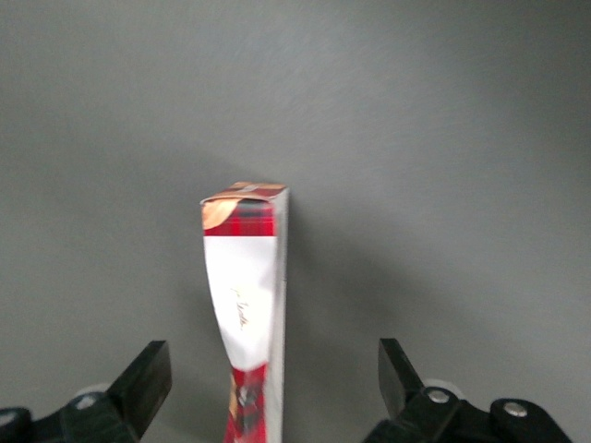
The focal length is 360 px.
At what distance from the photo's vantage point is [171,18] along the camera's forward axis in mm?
259

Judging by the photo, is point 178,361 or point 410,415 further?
point 178,361

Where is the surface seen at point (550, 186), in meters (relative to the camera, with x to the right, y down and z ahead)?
(0.179, -0.028, 0.252)

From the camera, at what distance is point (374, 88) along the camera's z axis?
0.253 meters

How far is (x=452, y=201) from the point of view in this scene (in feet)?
0.855

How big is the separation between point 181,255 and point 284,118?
13.6 cm

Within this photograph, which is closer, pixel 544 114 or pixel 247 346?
pixel 247 346

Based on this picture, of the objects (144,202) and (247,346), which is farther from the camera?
(144,202)

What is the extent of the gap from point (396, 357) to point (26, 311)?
13.22 inches

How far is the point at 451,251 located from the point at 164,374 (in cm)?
21.2

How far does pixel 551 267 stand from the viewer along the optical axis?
261 millimetres

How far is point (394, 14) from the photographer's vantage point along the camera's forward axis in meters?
0.243

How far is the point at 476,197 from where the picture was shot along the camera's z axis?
0.258 m

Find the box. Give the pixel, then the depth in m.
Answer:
(245,305), 0.195 m

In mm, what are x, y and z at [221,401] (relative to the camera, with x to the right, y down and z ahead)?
(-67, 152, 311)

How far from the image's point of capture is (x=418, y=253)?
0.885 ft

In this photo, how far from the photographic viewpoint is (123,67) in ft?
0.882

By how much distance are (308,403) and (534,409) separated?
9.32 inches
